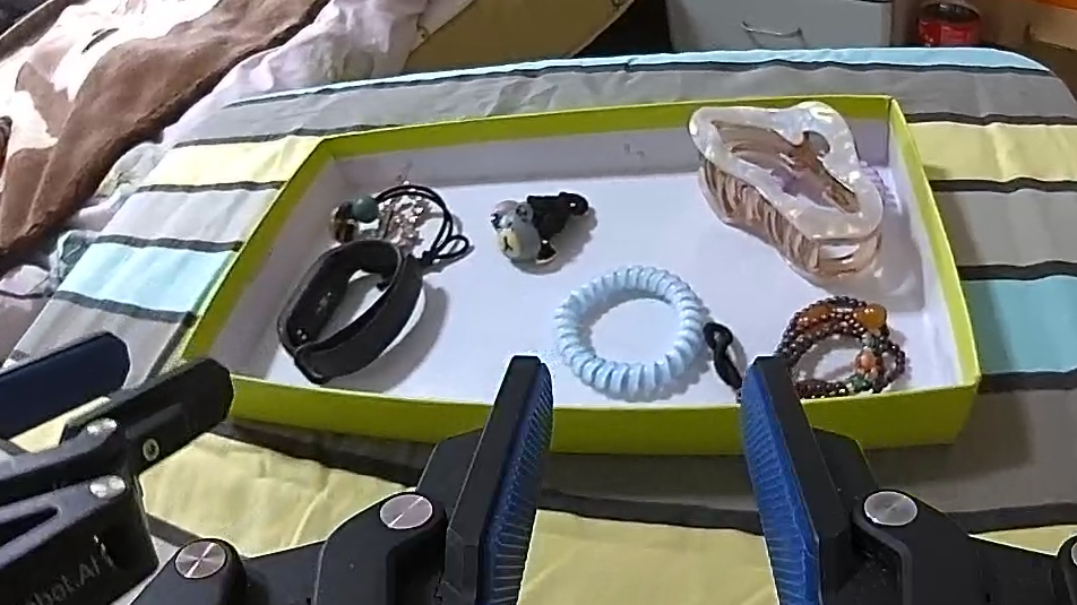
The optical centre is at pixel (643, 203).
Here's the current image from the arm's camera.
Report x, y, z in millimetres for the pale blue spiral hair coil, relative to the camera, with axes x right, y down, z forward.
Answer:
[-6, 58, 224]
